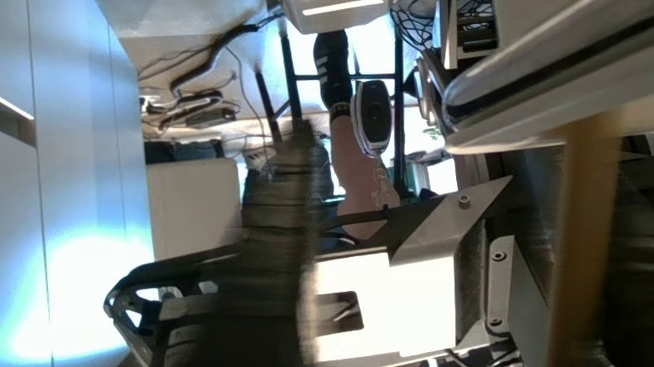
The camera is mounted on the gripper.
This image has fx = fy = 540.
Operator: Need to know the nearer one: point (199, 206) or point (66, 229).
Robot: Point (66, 229).
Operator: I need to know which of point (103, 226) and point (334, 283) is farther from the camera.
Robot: Point (103, 226).
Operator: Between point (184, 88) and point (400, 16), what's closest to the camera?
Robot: Point (400, 16).
